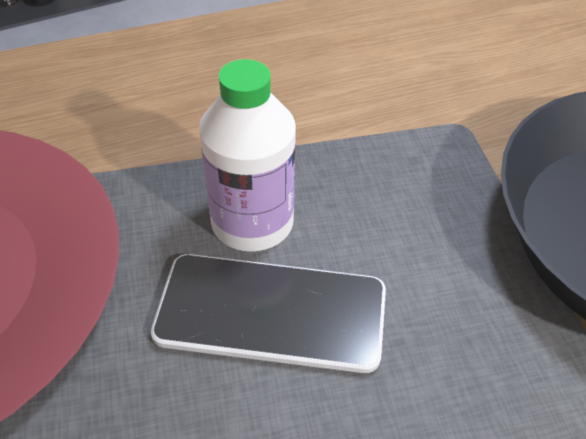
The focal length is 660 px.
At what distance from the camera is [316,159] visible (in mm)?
526

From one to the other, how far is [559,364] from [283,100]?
1.013 ft

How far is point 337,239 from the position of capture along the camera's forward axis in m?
0.474

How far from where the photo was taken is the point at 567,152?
0.526 m

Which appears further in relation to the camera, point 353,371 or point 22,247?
point 22,247

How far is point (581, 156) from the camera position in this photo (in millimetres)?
528

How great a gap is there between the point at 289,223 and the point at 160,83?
20.2 cm

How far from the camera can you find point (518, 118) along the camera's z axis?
1.849 ft

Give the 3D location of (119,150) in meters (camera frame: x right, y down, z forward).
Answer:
(-0.136, -0.055, 0.530)

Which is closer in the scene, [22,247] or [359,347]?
[359,347]

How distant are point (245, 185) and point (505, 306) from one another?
19.2 cm

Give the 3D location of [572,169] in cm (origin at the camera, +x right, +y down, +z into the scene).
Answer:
(22.3, -4.0, 51.8)

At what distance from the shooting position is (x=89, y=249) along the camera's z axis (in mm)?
449

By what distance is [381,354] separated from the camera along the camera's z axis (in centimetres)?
41.6

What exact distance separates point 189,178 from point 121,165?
0.180ft

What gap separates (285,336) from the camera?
41.4cm
